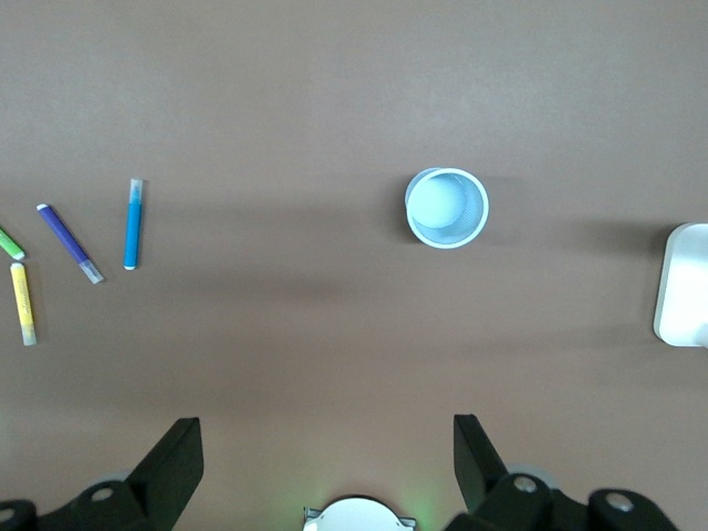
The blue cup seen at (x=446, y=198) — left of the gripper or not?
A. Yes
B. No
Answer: B
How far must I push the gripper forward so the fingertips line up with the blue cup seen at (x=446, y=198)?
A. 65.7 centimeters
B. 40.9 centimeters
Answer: B
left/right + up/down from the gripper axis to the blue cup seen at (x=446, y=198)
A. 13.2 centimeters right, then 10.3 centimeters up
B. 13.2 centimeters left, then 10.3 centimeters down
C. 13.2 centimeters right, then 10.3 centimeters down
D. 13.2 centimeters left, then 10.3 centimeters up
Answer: A
